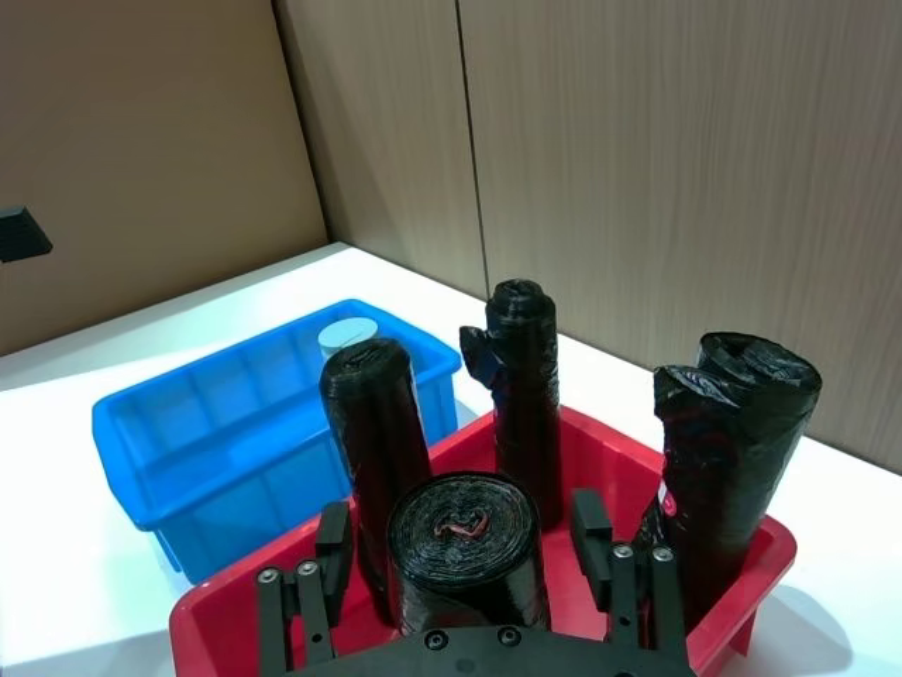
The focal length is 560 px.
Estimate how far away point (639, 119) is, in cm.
41.5
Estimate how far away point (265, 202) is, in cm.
86.9
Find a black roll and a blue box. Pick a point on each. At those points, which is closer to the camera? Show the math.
Black roll: at (465, 546), depth ~ 15.5 cm
Blue box: at (220, 457), depth ~ 46.0 cm
Depths: 15.5 < 46.0
Answer: black roll
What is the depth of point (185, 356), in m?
0.649
